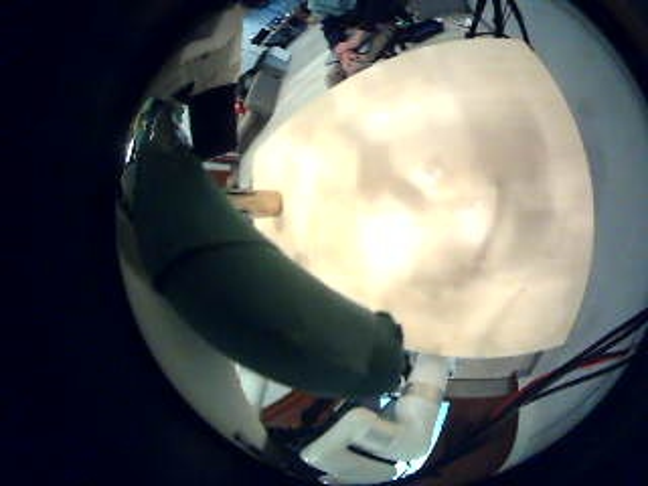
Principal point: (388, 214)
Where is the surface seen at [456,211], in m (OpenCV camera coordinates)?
(0.120, -0.004, 0.258)

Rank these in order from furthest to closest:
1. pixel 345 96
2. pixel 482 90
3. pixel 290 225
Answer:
pixel 290 225, pixel 345 96, pixel 482 90

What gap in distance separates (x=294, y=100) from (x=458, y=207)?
2662 millimetres

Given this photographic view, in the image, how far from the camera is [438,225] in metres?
0.272

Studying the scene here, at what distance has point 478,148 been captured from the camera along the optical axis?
0.771 feet

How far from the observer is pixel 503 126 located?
8.31 inches

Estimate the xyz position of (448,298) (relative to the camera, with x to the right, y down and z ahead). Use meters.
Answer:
(0.117, 0.168, 0.265)

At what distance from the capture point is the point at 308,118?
0.427 metres

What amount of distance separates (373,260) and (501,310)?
291 mm

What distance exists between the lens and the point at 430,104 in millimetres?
266

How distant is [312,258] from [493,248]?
0.466 meters

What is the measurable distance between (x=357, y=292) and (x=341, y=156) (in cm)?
35.0

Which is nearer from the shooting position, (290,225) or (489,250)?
(489,250)

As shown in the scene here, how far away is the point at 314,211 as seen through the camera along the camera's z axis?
41.2 centimetres

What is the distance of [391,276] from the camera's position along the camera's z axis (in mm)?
315

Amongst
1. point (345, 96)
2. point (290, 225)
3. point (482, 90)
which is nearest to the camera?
point (482, 90)

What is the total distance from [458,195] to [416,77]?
0.951ft

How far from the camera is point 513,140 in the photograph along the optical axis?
0.206m

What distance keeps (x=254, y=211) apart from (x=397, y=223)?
0.467 metres

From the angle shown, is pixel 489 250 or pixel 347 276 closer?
pixel 489 250

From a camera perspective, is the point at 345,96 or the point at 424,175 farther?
the point at 345,96

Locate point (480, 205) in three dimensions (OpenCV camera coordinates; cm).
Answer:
(15.9, -1.5, 23.9)

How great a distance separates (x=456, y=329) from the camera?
0.256m
